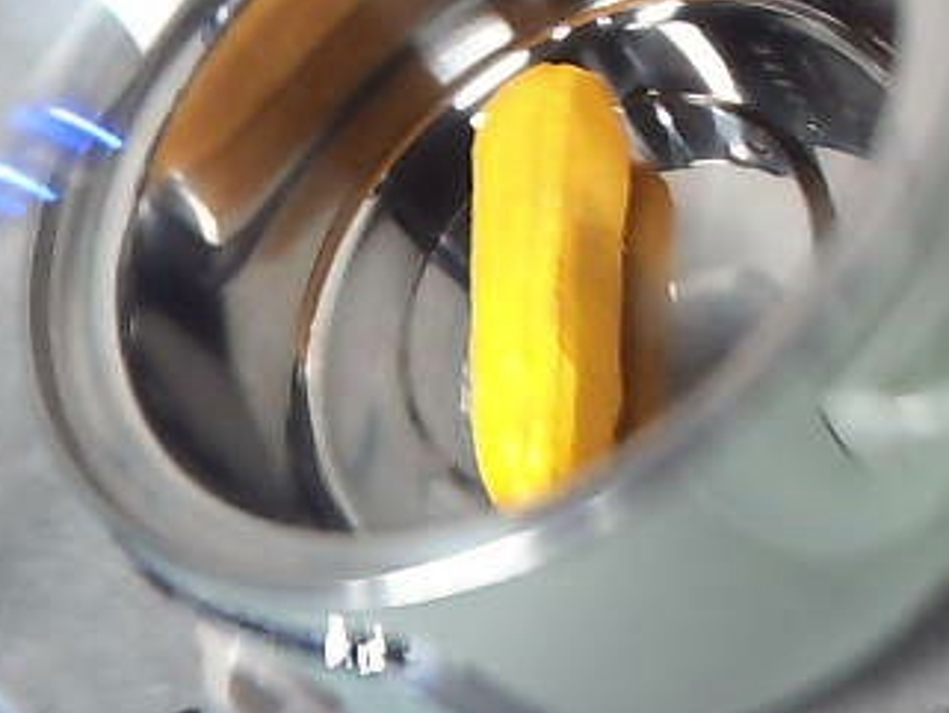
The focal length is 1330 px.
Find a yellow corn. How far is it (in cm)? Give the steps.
Position in the image: (551, 282)
Edge pixels: (472, 285), (625, 288)
Span in the image = sqrt((625 - 472)**2 + (288 - 285)**2) = 153 px
Actual span ~ 4.0 cm
Distance = focal length * actual span / span in the image = 1330 * 4.0 / 153 = 34.8 cm
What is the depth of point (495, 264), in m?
0.34
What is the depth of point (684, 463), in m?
0.23
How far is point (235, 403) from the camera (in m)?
0.36
